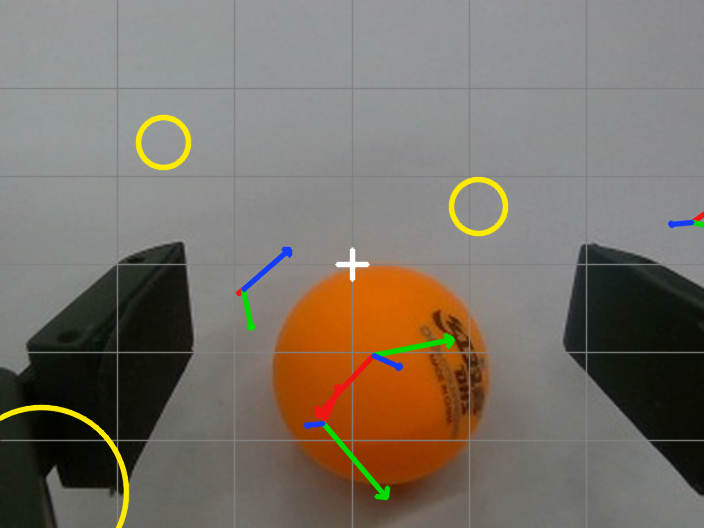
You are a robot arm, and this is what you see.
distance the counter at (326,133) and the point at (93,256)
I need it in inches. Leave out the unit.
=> 3.2
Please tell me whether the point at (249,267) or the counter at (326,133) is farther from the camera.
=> counter at (326,133)
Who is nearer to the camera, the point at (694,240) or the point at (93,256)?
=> point at (93,256)
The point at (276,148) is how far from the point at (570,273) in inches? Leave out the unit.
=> 3.7
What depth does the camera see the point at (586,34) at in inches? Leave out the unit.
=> 7.9
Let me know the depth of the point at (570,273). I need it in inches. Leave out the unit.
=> 5.3
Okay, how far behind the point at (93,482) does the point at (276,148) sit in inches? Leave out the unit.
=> 3.4
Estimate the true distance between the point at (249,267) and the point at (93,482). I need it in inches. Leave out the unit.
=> 2.7
